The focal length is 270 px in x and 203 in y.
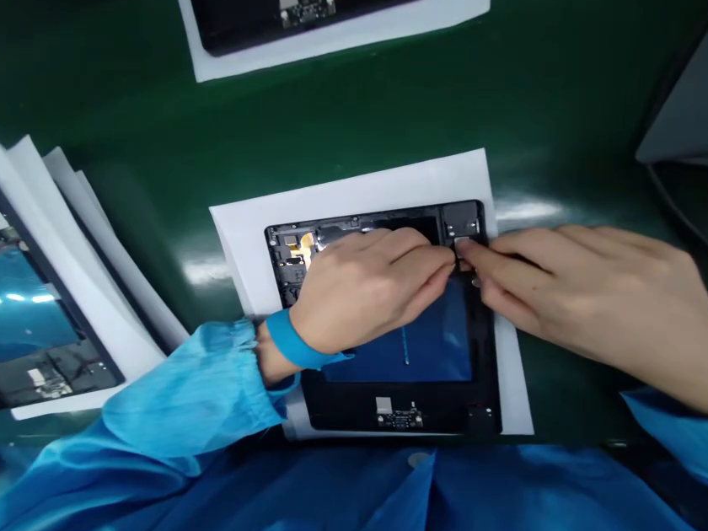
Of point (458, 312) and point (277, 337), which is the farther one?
point (458, 312)

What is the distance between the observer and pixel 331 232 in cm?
20.8

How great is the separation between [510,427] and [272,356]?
201mm

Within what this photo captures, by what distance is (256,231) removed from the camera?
0.690 feet

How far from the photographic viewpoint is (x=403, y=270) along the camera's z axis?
0.477 ft

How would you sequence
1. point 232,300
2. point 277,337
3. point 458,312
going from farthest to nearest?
point 232,300 > point 458,312 > point 277,337

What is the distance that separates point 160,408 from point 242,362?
64 mm

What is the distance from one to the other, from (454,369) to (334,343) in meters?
0.11

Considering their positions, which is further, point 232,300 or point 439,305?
point 232,300

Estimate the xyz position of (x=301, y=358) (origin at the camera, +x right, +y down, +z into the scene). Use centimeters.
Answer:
(-3.5, 8.1, 17.6)

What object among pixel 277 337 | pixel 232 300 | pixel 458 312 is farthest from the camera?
pixel 232 300

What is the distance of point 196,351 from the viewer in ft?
0.58

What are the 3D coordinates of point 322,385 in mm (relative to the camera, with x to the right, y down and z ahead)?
(-28, 139, 230)

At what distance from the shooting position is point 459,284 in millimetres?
205

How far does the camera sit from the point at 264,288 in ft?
0.72

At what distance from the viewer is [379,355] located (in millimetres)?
220

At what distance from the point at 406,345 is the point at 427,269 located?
10.3 centimetres

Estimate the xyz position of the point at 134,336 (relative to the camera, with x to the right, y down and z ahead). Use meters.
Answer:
(-0.177, 0.075, 0.208)

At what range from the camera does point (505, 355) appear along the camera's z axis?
0.663 feet

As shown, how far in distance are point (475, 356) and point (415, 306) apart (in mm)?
86

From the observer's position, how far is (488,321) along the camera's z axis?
20.5 centimetres

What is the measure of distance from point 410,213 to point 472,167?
2.10 inches
